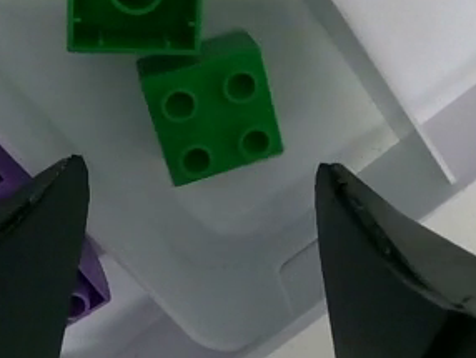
### What's the grasp width for the green brick seen at (x=212, y=107) in millimeters?
30 mm

### What's the camera depth reading for the green brick seen at (x=212, y=107) in millimeters?
166 mm

